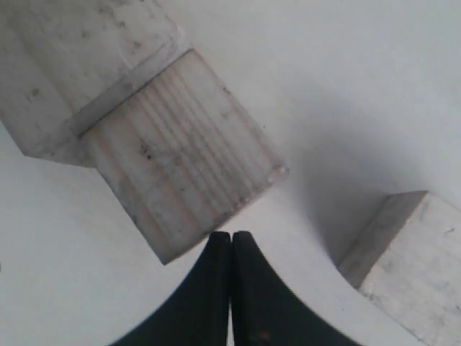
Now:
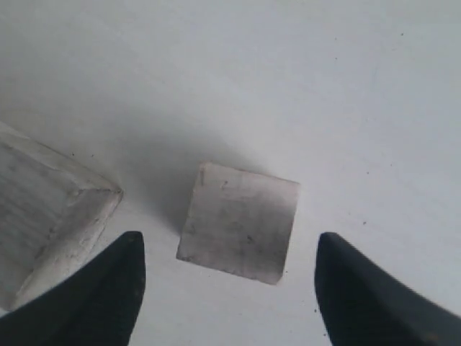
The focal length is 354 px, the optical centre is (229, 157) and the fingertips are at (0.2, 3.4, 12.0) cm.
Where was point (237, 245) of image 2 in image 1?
[438, 310]
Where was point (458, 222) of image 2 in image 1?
out of view
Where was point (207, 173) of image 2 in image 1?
[432, 208]
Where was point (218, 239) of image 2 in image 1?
[417, 292]
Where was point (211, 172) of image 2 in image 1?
[437, 209]
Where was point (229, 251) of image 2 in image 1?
[425, 312]
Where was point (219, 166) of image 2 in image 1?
[448, 206]
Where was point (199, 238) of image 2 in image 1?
[393, 280]
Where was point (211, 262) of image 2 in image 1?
[398, 314]
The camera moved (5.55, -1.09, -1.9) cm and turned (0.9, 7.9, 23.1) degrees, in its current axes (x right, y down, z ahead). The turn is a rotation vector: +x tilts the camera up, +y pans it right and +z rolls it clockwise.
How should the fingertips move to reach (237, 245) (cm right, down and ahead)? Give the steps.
Match in image 1: (438, 310)
Lens distortion: small
Corrected for the turn = (438, 310) rotated by (-0.9, -7.9, -23.1) degrees = (419, 226)
Disparity in x = 419 - 237 = 182 px
Pixels from centre = 419 - 229 = 190 px
Depth = (focal length * move right - pixels from centre * move ahead) / disparity = (354 * 5.55 - 190 * (-1.9)) / 182 = (1964.7 - (-361)) / 182 = 2325.7 / 182 = 12.8 cm
Right of the camera = (x - centre x) * depth / focal length = (237 - 229) * 12.8 / 354 = 0.3 cm
Down from the camera = (y - centre y) * depth / focal length = (245 - 157) * 12.8 / 354 = 3.2 cm
From the fingertips = (right, down, depth) - fingertips = (0.3, 3.2, 12.8) - (0.2, 3.4, 12.0) = (0.1, -0.2, 0.8) cm
Would closing now pinch that exact spot? maybe
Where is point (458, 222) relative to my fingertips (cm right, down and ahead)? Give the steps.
Match in image 1: out of view, so can't triangulate
Estimated depth ≈ 16.4 cm
Right of the camera = (x - centre x) * depth / focal length = (458 - 229) * 16.4 / 354 = 10.6 cm
Down from the camera = (y - centre y) * depth / focal length = (222 - 157) * 16.4 / 354 = 3.0 cm
From the fingertips = (right, down, depth) - fingertips = (10.6, 3.0, 16.4) - (0.2, 3.4, 12.0) = (10.4, -0.4, 4.4) cm
Would closing now pinch that exact spot? no
